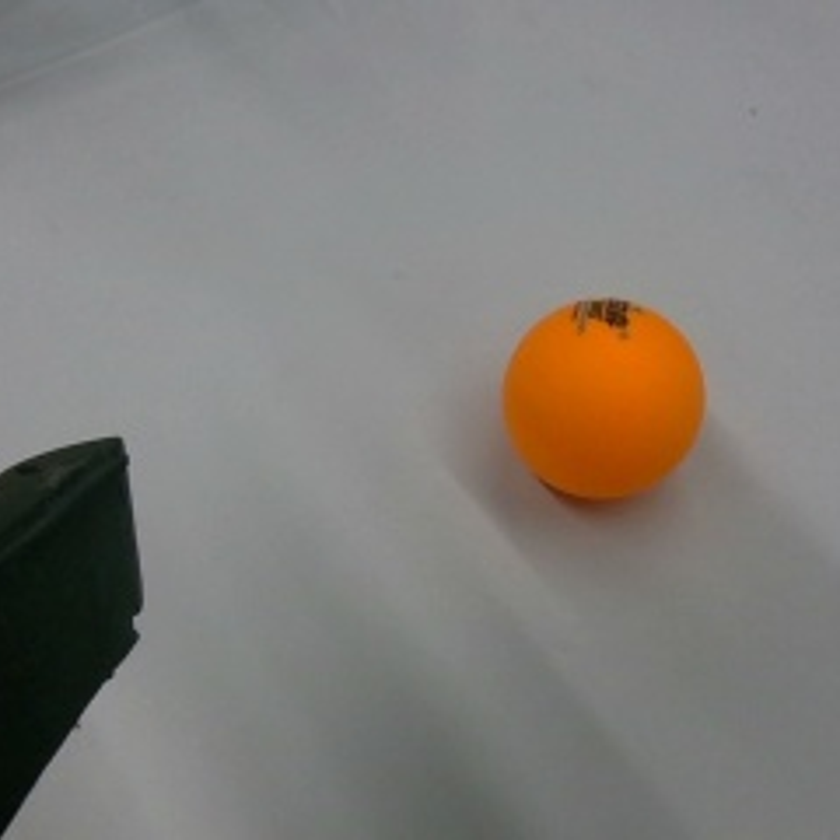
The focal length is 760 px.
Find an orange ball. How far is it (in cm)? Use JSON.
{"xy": [603, 383], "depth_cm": 13.6}
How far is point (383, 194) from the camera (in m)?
0.205
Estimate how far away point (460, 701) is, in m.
0.141
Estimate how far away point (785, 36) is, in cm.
24.7
